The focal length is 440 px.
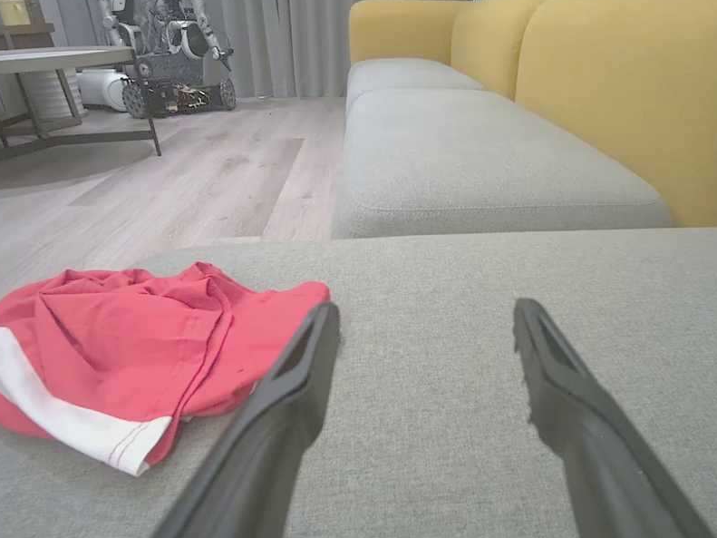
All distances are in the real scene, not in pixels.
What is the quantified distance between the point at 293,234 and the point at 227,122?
1.771 metres

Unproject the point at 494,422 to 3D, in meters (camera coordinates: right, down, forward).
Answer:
(0.080, 0.090, 0.250)

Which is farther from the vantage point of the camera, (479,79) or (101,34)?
(101,34)

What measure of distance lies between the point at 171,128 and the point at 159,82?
515 mm

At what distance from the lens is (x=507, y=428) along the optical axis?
0.246m

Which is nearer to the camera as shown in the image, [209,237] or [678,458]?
[678,458]

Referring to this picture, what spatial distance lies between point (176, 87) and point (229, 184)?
1.641 meters

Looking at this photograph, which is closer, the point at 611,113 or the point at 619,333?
the point at 619,333

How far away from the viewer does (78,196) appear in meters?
1.759

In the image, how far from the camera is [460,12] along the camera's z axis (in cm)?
244.8

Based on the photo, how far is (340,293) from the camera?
0.386 metres

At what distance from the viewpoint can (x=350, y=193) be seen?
0.741 meters

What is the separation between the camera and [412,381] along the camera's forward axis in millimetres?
284

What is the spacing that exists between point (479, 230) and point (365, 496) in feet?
1.664

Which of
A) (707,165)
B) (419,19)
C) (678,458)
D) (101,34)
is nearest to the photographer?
(678,458)

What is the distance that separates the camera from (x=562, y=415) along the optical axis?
0.074m

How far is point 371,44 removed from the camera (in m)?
2.749

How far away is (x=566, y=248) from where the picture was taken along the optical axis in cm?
43.9

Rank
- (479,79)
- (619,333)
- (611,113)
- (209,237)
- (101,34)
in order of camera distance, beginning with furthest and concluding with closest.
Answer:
(101,34) > (479,79) > (209,237) > (611,113) > (619,333)

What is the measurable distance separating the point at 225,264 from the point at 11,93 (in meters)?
2.665

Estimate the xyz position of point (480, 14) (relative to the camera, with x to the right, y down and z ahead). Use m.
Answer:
(0.558, -1.166, 1.972)

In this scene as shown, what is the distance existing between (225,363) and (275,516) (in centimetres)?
23.5

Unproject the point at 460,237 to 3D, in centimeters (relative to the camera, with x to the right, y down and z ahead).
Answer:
(11.6, -3.6, 49.5)
